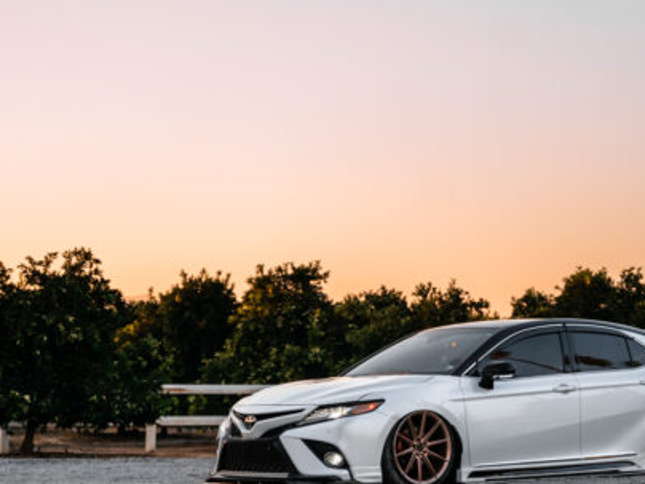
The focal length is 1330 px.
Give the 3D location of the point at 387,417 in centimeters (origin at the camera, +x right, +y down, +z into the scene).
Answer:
(56, 151, 1144)

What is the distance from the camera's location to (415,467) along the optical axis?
37.9 ft

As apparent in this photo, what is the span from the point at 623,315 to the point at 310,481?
52823 millimetres

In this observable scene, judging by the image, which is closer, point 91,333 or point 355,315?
point 91,333

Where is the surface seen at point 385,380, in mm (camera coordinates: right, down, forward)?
(563, 1240, 11859)

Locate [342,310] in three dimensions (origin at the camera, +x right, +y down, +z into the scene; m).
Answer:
(1.11, 3.80, 73.60)

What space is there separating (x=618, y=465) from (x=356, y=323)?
6061 cm

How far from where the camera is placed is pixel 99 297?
2188cm

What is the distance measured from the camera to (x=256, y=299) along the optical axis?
57687 millimetres

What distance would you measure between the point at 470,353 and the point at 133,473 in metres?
5.08

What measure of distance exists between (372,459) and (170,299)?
61.5 metres

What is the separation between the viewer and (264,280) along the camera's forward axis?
59.1 m

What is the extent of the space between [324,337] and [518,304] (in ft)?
55.7

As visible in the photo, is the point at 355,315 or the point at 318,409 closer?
the point at 318,409

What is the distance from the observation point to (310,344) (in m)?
52.4

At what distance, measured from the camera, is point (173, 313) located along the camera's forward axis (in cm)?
7128

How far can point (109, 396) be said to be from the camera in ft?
70.2

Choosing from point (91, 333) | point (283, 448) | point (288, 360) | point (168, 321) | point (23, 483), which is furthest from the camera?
point (168, 321)

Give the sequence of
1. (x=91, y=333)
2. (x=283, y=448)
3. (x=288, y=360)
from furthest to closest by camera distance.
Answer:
(x=288, y=360), (x=91, y=333), (x=283, y=448)

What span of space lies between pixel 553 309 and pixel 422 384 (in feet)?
177

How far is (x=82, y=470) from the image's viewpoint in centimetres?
1653

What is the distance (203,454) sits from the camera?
24.4 metres

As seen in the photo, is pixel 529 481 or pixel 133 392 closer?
pixel 529 481
